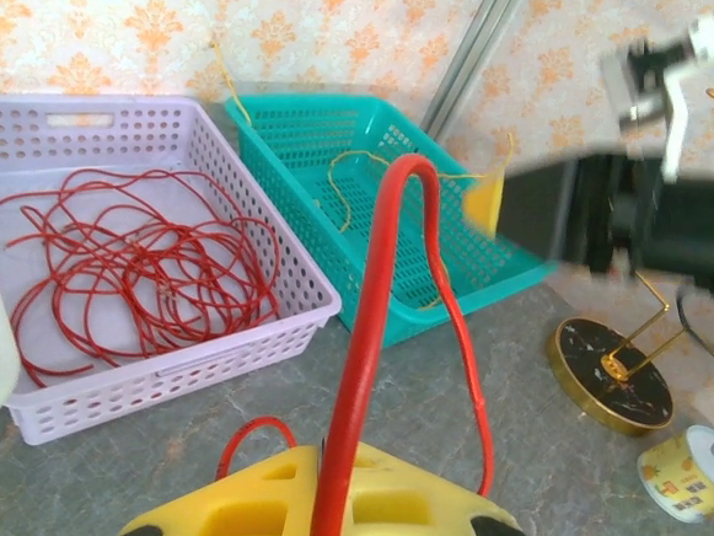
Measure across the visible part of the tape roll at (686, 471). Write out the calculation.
Actual size ≈ 8.4 cm
Edge pixels: (680, 434), (680, 520)
Size in pixels = 520 - 434 = 86 px
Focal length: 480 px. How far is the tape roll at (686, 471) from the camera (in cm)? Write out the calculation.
Distance = focal length × actual size / size in pixels = 480 × 8.4 / 86 = 46.9 cm
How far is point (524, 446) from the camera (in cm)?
47.5
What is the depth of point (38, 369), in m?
0.368
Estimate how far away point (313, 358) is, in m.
0.467
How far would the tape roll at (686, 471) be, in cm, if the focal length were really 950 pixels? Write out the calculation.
Distance = focal length × actual size / size in pixels = 950 × 8.4 / 86 = 92.8 cm
